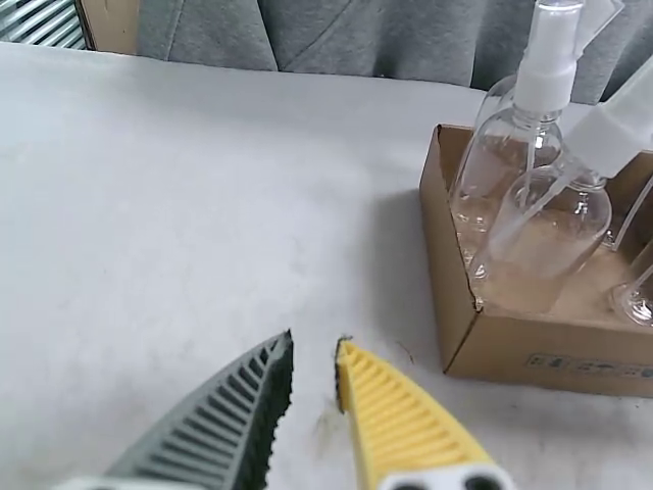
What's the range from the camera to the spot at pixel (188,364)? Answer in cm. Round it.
21 centimetres
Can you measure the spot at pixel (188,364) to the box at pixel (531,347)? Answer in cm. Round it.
15 centimetres
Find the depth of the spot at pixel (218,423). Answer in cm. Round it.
9 centimetres
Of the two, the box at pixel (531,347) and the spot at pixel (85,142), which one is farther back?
The spot at pixel (85,142)
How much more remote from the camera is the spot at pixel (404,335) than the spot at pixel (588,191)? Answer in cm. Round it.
6 centimetres
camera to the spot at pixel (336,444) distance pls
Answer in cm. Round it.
19 centimetres
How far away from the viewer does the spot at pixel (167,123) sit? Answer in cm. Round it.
34 centimetres
